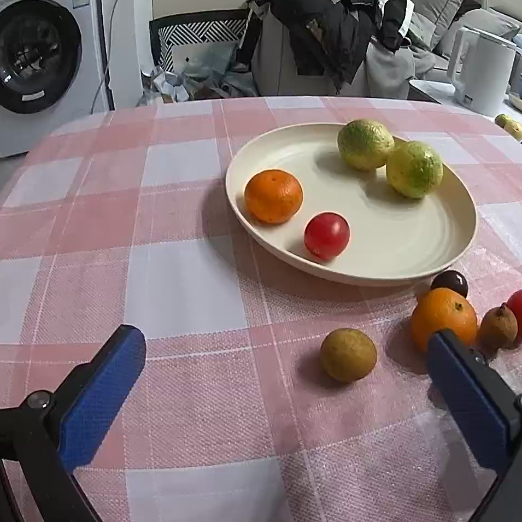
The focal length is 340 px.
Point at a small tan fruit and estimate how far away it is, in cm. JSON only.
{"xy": [347, 355], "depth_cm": 16.7}
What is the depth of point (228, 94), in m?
1.544
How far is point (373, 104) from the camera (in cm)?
50.4
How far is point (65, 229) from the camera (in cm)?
25.6
